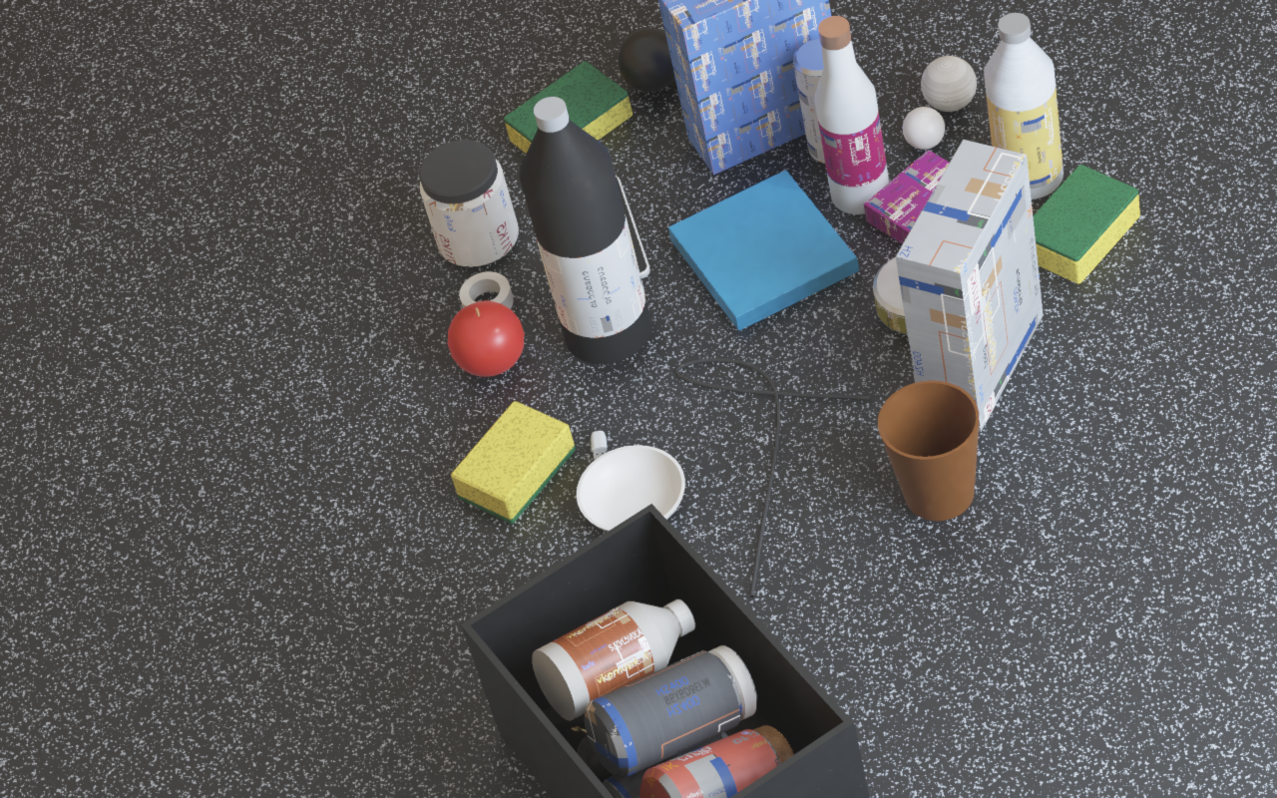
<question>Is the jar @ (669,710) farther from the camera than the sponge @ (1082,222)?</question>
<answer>No.</answer>
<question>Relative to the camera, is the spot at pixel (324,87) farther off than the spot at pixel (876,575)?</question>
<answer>Yes.</answer>
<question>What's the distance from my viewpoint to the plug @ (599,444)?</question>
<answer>9.9 feet.</answer>
